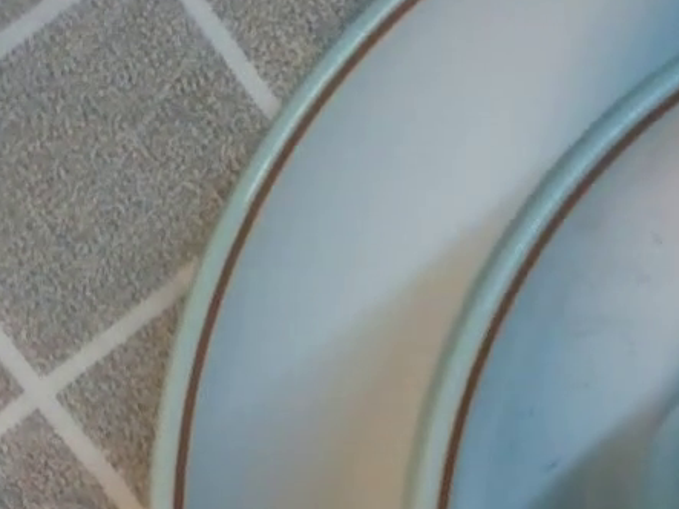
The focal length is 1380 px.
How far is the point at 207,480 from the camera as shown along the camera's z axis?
0.161m

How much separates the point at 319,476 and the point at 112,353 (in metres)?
0.031

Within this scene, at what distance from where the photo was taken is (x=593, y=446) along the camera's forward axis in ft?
0.574

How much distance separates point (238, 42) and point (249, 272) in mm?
32

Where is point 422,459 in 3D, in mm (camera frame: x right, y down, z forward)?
(10, 25, 168)

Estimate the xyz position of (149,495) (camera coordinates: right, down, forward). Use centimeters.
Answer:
(-2.4, 3.1, 17.5)

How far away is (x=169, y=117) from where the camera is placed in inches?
6.90

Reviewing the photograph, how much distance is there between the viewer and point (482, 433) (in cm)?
17.0

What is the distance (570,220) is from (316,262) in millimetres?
32

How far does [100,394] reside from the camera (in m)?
0.173

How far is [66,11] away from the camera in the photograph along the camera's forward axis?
0.172m

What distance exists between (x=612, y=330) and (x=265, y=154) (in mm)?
49

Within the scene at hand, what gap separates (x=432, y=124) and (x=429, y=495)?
4.5cm

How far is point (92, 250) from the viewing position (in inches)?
6.82

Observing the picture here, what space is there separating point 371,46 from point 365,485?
53mm

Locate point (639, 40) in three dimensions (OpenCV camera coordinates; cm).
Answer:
(3.7, -2.6, 17.5)

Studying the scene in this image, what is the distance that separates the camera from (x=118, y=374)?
17.4 centimetres

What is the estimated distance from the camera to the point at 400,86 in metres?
0.168
